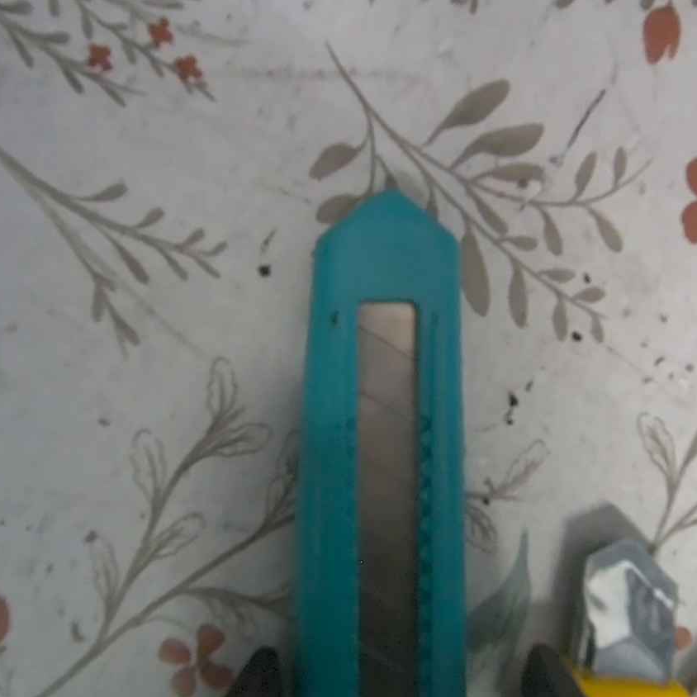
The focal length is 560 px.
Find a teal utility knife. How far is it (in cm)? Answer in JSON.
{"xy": [381, 580], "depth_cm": 8.8}
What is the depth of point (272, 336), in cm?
9.6
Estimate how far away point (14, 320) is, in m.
0.09
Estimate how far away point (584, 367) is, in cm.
10.6
